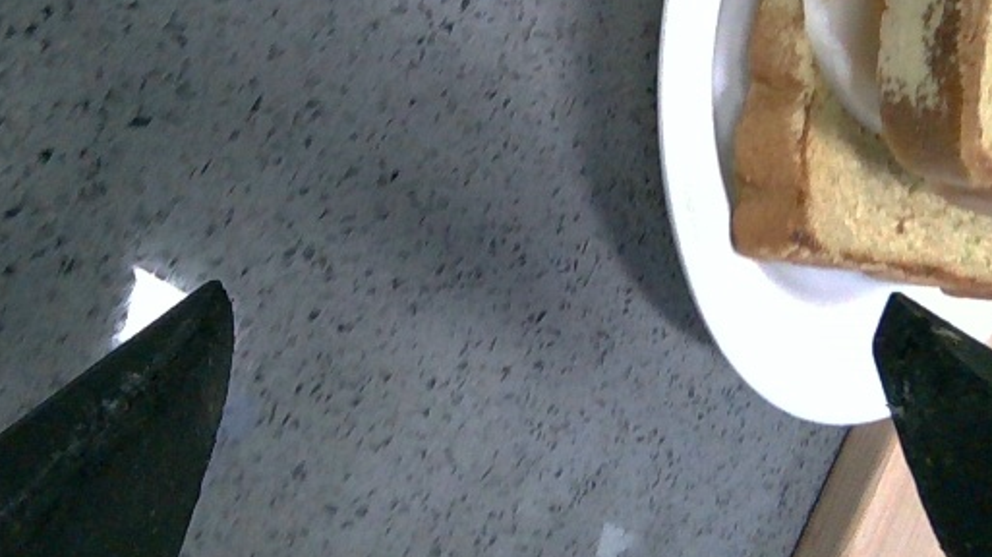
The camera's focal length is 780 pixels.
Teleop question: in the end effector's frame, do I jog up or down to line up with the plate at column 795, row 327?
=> down
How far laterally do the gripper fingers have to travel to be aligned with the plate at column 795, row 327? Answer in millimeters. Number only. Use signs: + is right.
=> +72
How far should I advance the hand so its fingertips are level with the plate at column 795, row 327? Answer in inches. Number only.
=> 2.9
